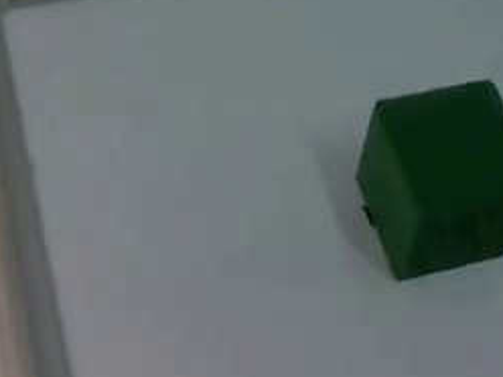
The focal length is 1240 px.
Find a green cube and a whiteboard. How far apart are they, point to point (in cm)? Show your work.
Green cube: pixel (447, 179), depth ≈ 43.4 cm
Whiteboard: pixel (236, 353), depth ≈ 43.9 cm
Gap in the image plane ≈ 9.6 cm
Depth gap = 43.9 - 43.4 = 0.5 cm
Distance = √(gap in the image plane² + depth gap²) = √(9.6² + 0.5²) = 9.6 cm
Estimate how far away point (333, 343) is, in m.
0.447
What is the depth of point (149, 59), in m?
0.519
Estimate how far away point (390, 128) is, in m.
0.444
